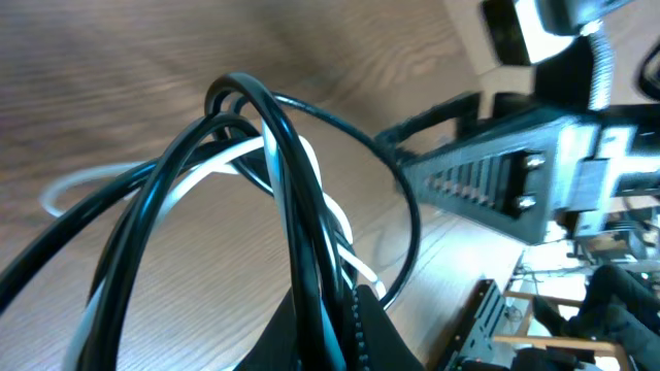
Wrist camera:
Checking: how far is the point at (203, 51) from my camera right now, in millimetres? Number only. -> 356
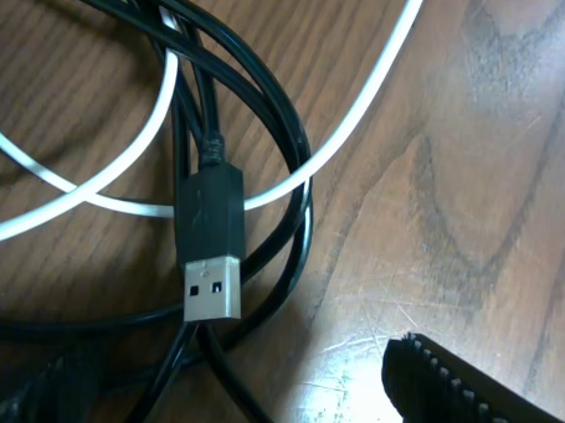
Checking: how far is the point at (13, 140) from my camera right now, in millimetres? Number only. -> 103
